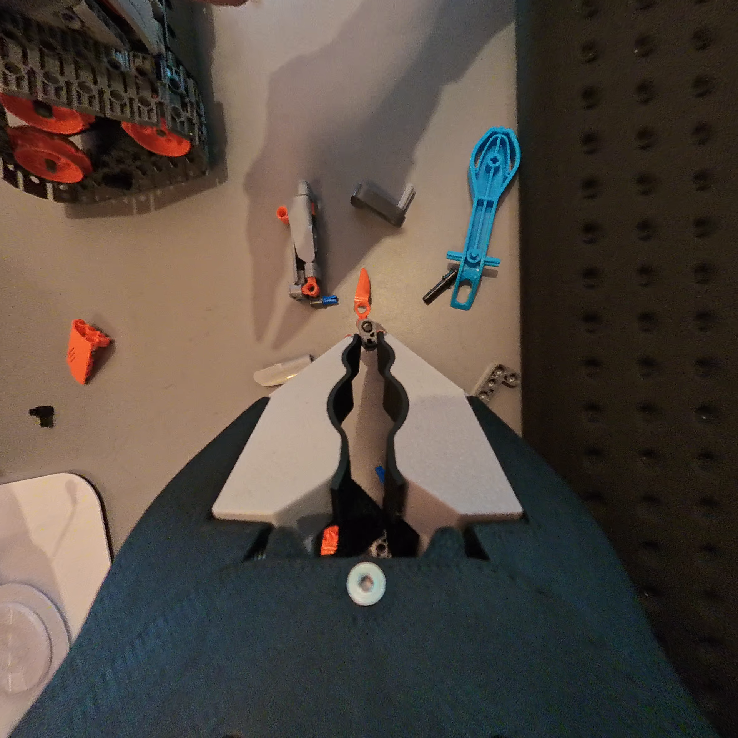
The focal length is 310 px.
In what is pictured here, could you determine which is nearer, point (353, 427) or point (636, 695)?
point (636, 695)

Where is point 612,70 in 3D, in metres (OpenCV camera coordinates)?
(0.116, -0.142, 0.148)

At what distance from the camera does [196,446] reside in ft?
0.68

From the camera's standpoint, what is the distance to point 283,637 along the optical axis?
4.4 centimetres

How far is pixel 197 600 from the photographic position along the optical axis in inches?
1.85

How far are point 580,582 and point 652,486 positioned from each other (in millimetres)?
137

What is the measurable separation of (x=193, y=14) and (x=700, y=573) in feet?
1.41

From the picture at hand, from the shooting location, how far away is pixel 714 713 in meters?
0.14

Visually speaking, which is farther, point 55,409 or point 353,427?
point 55,409

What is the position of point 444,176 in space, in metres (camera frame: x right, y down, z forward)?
(0.044, -0.112, 0.181)

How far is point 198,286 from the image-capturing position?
0.679 ft

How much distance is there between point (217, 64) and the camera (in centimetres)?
20.3

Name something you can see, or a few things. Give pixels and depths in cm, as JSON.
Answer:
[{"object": "dark grey block", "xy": [381, 201], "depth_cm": 17.6}, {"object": "dark perforated mat", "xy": [630, 279], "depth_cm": 14.7}]

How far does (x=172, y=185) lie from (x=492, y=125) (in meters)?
0.21

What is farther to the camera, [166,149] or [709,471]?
[166,149]

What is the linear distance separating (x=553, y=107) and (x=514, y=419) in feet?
0.53

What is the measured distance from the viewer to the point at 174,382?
21.0cm

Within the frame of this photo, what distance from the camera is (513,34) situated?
17.4cm
